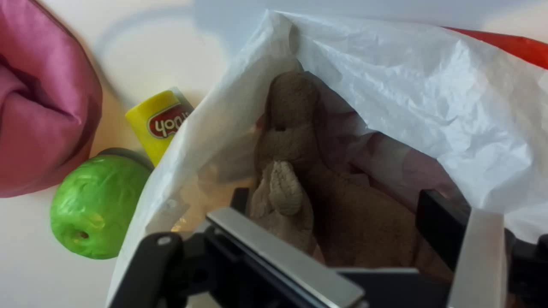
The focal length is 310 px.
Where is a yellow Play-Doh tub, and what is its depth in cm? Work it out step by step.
Location: (156, 124)
Endpoints: (138, 139), (192, 108)
Size in the image = √((192 - 138)² + (139 - 108)²) = 62 px
True size ≈ 4.5 cm
Distance = focal length × true size / size in the image = 310 × 4.5 / 62 = 22.5 cm
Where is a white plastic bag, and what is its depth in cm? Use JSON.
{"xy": [406, 77], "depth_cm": 16.5}
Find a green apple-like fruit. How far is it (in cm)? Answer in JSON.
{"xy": [100, 205], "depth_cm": 22.6}
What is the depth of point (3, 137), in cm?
22.5
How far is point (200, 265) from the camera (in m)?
0.107
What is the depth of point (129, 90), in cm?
24.9
